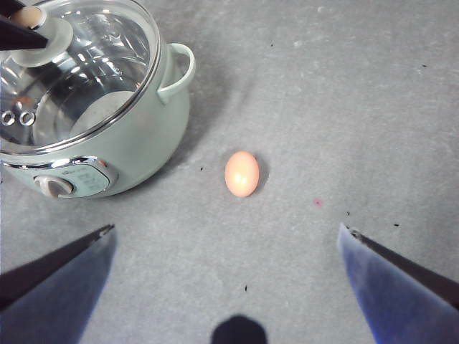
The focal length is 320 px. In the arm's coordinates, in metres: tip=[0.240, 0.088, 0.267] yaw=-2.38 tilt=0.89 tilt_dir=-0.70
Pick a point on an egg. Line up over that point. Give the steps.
Egg: at (241, 170)
Where the gripper would land: (261, 309)
Error right in the image ~ -0.018 m
Error up in the image ~ 0.149 m
Image right, in the arm's axes = (cos(yaw), sin(yaw)) = (cos(-2.38), sin(-2.38)) = (-0.724, -0.690)
Image up, in the arm's axes = (-sin(yaw), cos(yaw)) = (0.690, -0.724)
Move = error right * image right + error up * image up = -0.018 * (-0.724, -0.690) + 0.149 * (0.690, -0.724) = (0.116, -0.095) m
Target = tip + move = (0.240, 0.088) + (0.116, -0.095) = (0.356, -0.007) m
Distance to move = sqrt(0.116**2 + (-0.095)**2) = 0.150 m
Lined up already (within 0.02 m)? 0.150 >= 0.02, so no
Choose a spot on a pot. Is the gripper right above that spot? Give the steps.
Pot: at (95, 104)
Where the gripper would land: (261, 309)
Error right in the image ~ -0.237 m
Error up in the image ~ 0.277 m
Image right, in the arm's axes = (cos(yaw), sin(yaw)) = (cos(-2.38), sin(-2.38)) = (-0.724, -0.690)
Image up, in the arm's axes = (-sin(yaw), cos(yaw)) = (0.690, -0.724)
Move = error right * image right + error up * image up = -0.237 * (-0.724, -0.690) + 0.277 * (0.690, -0.724) = (0.363, -0.037) m
Target = tip + move = (0.240, 0.088) + (0.363, -0.037) = (0.603, 0.051) m
Distance to move = sqrt(0.363**2 + (-0.037)**2) = 0.365 m
Lined up (within 0.02 m)? 0.365 >= 0.02, so no
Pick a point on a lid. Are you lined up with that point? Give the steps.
Lid: at (66, 89)
Where the gripper would land: (261, 309)
Error right in the image ~ -0.260 m
Error up in the image ~ 0.274 m
Image right, in the arm's axes = (cos(yaw), sin(yaw)) = (cos(-2.38), sin(-2.38)) = (-0.724, -0.690)
Image up, in the arm's axes = (-sin(yaw), cos(yaw)) = (0.690, -0.724)
Move = error right * image right + error up * image up = -0.260 * (-0.724, -0.690) + 0.274 * (0.690, -0.724) = (0.377, -0.019) m
Target = tip + move = (0.240, 0.088) + (0.377, -0.019) = (0.617, 0.069) m
Distance to move = sqrt(0.377**2 + (-0.019)**2) = 0.377 m
Lined up (within 0.02 m)? 0.377 >= 0.02, so no
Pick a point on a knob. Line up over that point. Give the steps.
Knob: at (53, 186)
Where the gripper would land: (261, 309)
Error right in the image ~ -0.218 m
Error up in the image ~ 0.113 m
Image right, in the arm's axes = (cos(yaw), sin(yaw)) = (cos(-2.38), sin(-2.38)) = (-0.724, -0.690)
Image up, in the arm's axes = (-sin(yaw), cos(yaw)) = (0.690, -0.724)
Move = error right * image right + error up * image up = -0.218 * (-0.724, -0.690) + 0.113 * (0.690, -0.724) = (0.236, 0.069) m
Target = tip + move = (0.240, 0.088) + (0.236, 0.069) = (0.476, 0.157) m
Distance to move = sqrt(0.236**2 + 0.069**2) = 0.246 m
Lined up already (within 0.02 m)? 0.246 >= 0.02, so no
